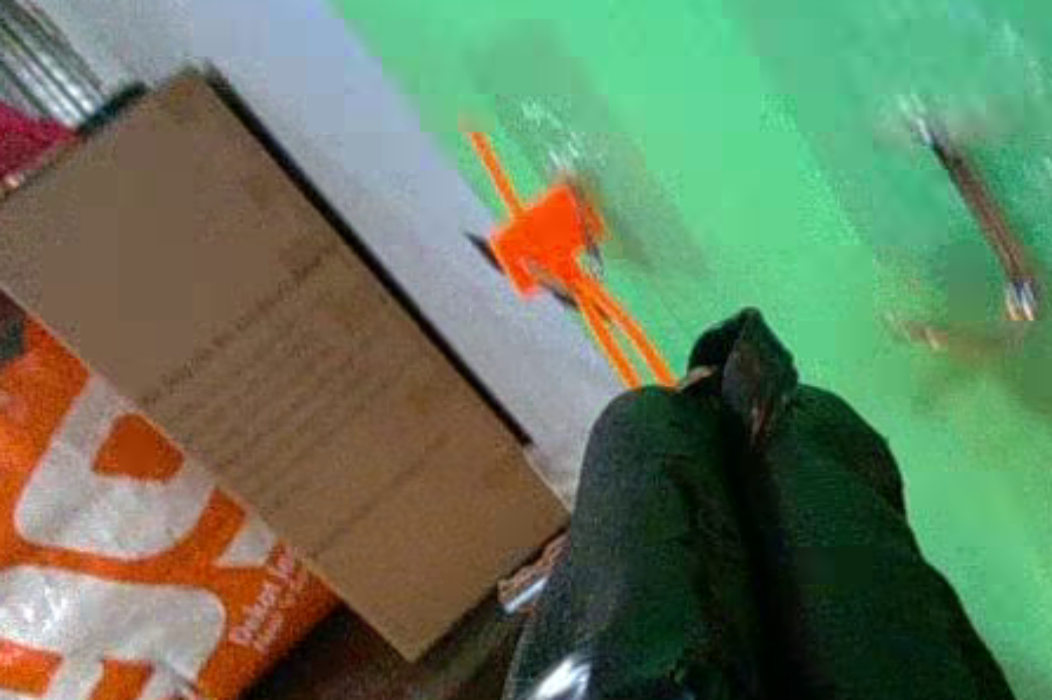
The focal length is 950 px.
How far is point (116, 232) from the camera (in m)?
0.541
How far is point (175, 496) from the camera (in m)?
0.705
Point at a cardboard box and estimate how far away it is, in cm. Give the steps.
Position in the image: (161, 241)
Edges: (184, 448), (367, 265)
Size in pixels = √((367 − 184)² + (448 − 265)²) = 259 px
True size ≈ 15.8 cm
Depth = focal length × true size ÷ size in pixels = 950 × 15.8 ÷ 259 = 58.0 cm
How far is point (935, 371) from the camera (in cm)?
13.3
